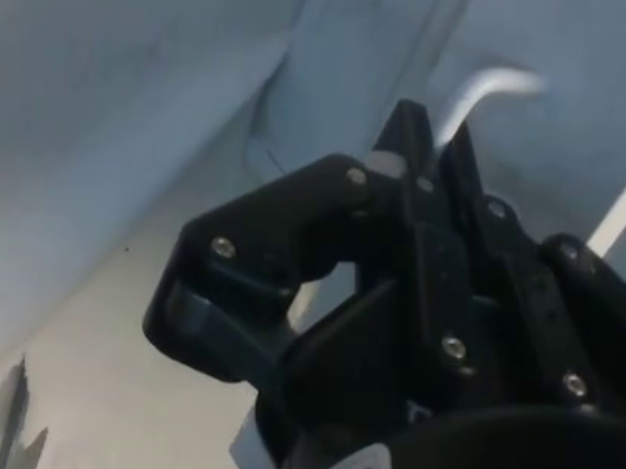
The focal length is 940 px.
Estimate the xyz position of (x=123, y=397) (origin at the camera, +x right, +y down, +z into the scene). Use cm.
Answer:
(-14.8, 12.6, 72.5)

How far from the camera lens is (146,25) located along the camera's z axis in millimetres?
519

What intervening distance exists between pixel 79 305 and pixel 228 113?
0.566ft

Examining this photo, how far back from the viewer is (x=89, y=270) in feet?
1.951

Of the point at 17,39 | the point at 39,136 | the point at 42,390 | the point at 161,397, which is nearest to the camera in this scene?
the point at 17,39

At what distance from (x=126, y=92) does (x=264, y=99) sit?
0.316 ft

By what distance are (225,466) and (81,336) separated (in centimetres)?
28.0

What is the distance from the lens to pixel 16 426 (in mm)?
674

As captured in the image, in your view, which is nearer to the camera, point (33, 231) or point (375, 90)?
point (375, 90)

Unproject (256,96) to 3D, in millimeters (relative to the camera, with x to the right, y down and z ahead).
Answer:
(-35, -86, 593)

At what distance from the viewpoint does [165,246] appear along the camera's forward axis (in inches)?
25.18

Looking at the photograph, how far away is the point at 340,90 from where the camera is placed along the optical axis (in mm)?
544

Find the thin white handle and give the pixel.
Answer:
[488,87]

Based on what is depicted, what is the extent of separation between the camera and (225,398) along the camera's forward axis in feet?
2.631

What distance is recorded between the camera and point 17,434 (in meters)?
0.675

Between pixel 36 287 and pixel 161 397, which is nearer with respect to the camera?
pixel 36 287

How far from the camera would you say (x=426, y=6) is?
1.600ft

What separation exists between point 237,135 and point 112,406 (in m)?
0.254
